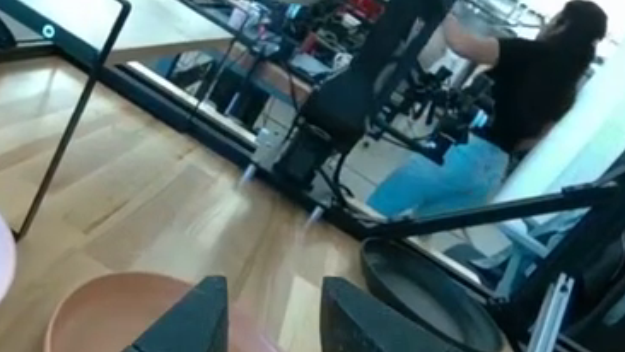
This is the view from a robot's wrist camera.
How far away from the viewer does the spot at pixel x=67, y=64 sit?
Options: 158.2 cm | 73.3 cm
73.3 cm
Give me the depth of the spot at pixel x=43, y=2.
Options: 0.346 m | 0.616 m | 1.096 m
0.346 m
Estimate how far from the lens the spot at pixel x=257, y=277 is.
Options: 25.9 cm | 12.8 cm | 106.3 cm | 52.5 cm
52.5 cm
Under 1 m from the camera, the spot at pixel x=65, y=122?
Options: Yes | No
Yes
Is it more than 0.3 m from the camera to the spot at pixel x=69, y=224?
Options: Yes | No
Yes
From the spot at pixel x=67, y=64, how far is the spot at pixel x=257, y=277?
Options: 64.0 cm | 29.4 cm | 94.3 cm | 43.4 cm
43.4 cm
